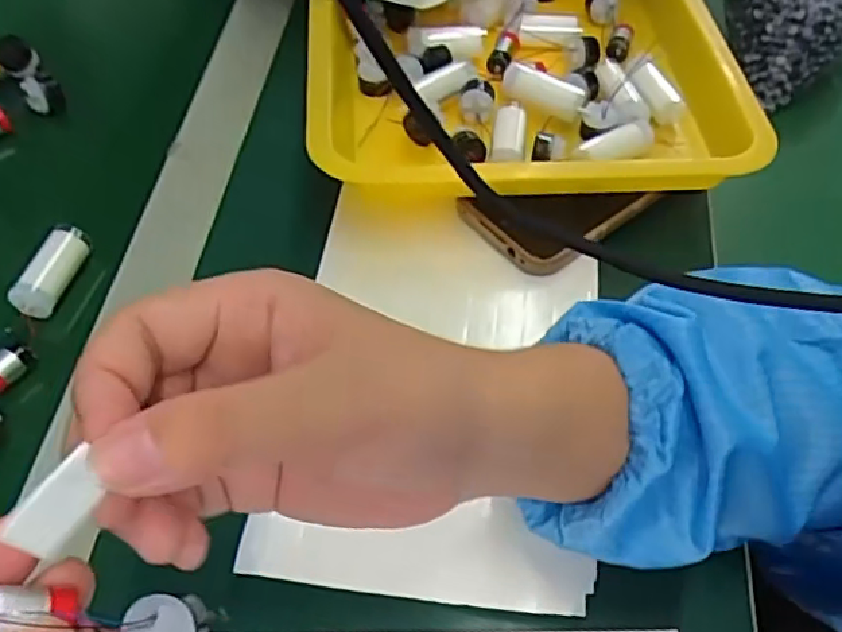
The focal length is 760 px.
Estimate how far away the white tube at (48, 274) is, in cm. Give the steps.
Opposite edges: (81, 231), (21, 315)
Physical span ~ 5.5 cm
Apparent span = sqrt((81 - 21)**2 + (315 - 231)**2) = 103 px
Distance = focal length * physical span / apparent span = 760 * 5.5 / 103 = 40.6 cm
